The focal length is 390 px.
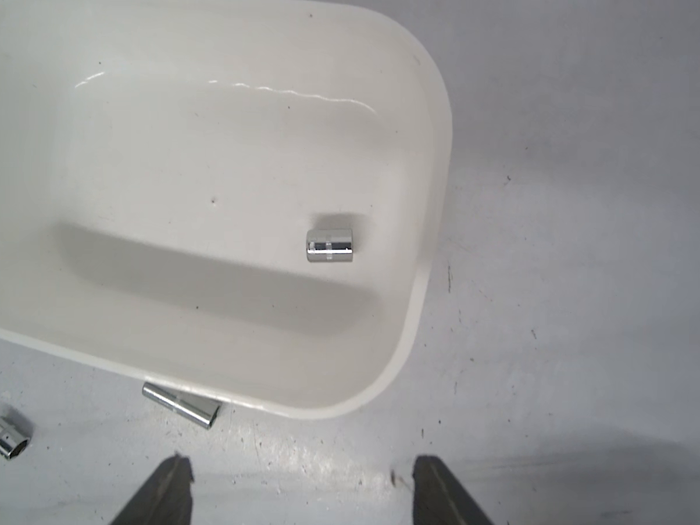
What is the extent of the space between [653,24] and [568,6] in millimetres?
41

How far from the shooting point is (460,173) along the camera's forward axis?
22.3cm

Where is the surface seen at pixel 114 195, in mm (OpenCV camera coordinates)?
(-152, -40, 234)

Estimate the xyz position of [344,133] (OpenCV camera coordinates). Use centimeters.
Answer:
(-0.5, -6.8, 22.1)

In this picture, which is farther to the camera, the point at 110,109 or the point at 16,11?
the point at 110,109

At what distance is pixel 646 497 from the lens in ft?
0.757

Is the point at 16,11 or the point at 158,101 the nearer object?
the point at 16,11

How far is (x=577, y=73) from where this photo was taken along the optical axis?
0.218 m

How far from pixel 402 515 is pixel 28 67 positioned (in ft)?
1.076

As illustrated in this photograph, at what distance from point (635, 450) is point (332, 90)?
0.801 feet

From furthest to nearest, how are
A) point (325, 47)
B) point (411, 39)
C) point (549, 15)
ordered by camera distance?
point (549, 15), point (325, 47), point (411, 39)

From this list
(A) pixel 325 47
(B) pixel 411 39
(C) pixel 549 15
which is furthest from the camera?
(C) pixel 549 15

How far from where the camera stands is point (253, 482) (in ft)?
0.802

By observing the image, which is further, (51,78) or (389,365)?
(51,78)

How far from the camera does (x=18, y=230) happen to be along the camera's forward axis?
0.219 metres

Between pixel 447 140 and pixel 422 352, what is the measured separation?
11.8cm

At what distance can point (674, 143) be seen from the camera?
218 mm

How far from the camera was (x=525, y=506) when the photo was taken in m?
0.235

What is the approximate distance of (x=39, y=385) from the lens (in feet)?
0.817

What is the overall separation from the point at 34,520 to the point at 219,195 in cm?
25.7

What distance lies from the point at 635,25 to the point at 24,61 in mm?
327

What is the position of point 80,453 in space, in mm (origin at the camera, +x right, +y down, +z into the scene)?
(-187, 123, 251)

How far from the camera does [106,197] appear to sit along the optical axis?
0.769 ft
